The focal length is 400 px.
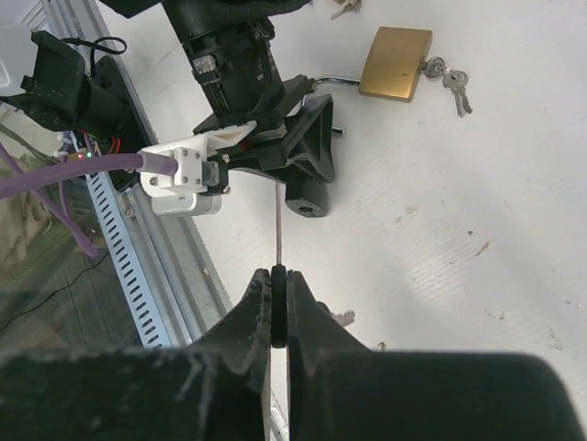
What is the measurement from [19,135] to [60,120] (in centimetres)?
42.3

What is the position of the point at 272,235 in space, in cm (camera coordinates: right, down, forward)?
(-2.2, 1.6, 40.9)

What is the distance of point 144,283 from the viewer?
46.7cm

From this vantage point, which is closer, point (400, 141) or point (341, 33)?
point (400, 141)

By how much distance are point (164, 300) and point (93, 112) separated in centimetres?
23.7

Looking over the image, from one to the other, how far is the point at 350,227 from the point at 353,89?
140mm

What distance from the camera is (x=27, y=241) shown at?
810mm

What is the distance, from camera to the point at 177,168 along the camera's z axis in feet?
0.737

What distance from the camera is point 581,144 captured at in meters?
0.318

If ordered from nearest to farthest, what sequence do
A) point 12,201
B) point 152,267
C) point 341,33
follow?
point 341,33 → point 152,267 → point 12,201

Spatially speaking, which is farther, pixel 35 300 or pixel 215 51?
pixel 35 300

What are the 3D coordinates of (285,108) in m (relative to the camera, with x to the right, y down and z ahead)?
(-0.005, -0.076, 0.273)

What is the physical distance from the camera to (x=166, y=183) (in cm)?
22.9

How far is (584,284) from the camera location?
301 millimetres

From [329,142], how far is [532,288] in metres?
0.203

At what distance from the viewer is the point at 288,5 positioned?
23.1 centimetres

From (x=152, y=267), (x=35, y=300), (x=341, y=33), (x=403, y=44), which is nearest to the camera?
(x=403, y=44)

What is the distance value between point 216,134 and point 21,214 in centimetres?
79.9

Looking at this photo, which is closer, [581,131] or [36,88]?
[581,131]

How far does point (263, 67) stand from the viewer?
270 mm

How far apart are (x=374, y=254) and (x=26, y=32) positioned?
1.279 ft

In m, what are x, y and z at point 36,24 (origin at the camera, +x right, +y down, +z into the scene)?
(-0.420, -0.321, 0.643)

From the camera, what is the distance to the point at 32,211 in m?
0.838
